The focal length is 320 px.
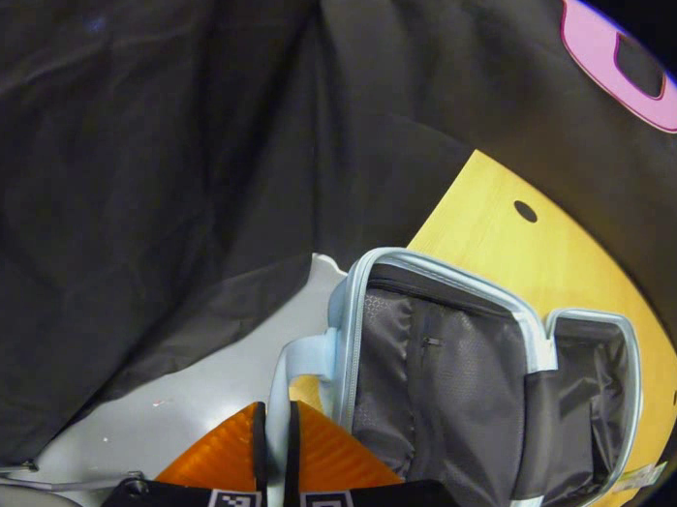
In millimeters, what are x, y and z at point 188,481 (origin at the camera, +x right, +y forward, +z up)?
(-40, 58, -75)

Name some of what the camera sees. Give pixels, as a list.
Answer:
- small suitcase (487,386)

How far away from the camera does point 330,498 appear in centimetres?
5.7

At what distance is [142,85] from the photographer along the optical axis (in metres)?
0.23

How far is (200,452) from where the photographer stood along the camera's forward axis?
75 mm

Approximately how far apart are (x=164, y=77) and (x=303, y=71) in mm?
249

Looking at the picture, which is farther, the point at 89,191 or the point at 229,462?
the point at 89,191

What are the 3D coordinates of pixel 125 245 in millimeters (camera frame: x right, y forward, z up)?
(-287, 350, 20)

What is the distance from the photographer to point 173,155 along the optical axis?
327mm

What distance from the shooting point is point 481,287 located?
0.20 meters

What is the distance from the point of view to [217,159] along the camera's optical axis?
39.9cm

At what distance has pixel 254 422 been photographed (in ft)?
0.33

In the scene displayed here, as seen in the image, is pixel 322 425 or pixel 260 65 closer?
pixel 322 425

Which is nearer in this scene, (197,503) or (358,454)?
(197,503)

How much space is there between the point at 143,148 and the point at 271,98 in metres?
0.21

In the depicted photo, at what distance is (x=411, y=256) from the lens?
0.626 ft

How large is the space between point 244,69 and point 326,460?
1.441 ft

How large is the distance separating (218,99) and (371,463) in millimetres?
419
